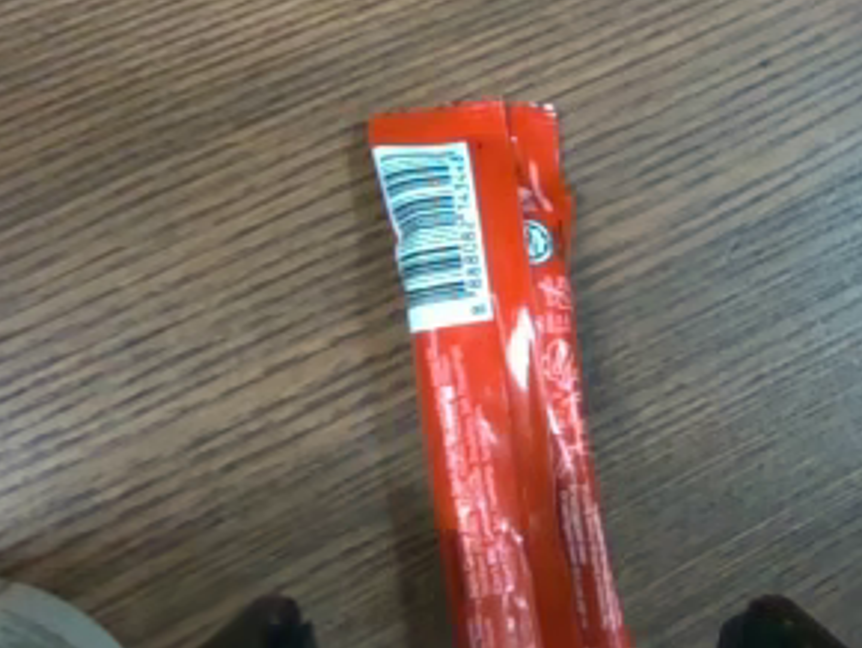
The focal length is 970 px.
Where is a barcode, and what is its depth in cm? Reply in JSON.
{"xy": [426, 182], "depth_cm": 15.9}
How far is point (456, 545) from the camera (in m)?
0.151
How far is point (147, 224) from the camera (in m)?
0.159
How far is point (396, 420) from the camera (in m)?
0.164
